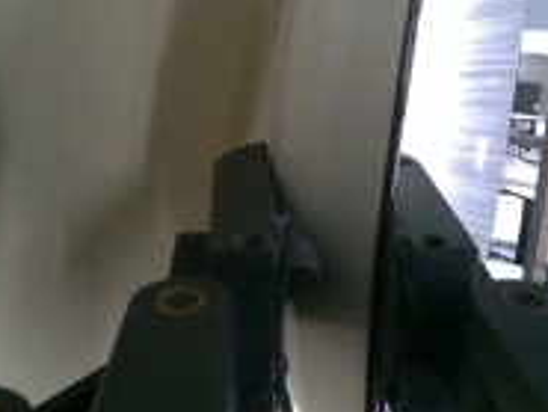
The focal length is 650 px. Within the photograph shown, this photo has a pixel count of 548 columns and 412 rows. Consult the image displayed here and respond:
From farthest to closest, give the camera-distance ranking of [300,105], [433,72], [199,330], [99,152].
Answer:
[433,72] → [99,152] → [300,105] → [199,330]

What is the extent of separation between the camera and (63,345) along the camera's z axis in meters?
0.113

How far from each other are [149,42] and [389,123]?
57mm

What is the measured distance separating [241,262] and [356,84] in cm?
2.7

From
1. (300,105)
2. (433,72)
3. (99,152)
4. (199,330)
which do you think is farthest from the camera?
(433,72)

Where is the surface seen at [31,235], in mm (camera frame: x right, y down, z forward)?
(-38, 5, 99)

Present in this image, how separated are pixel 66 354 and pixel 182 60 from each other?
0.197 feet

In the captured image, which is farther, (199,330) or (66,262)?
(66,262)

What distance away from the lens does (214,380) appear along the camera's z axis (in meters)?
0.059

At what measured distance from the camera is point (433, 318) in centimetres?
7.7

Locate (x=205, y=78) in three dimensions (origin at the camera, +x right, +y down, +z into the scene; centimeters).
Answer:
(-1.5, -2.8, 13.8)

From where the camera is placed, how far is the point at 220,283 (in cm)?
7.7

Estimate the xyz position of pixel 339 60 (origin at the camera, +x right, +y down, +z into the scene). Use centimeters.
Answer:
(0.8, -1.9, 8.3)

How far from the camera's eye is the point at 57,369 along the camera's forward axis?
113 millimetres

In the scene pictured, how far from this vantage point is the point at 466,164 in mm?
238

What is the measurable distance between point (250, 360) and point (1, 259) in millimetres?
42

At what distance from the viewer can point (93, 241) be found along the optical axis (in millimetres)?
114

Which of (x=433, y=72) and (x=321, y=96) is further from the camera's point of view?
(x=433, y=72)

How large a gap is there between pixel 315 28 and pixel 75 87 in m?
0.041

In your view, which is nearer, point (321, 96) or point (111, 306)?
point (321, 96)

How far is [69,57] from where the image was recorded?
9.9 cm

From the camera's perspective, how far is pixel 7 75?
89 mm
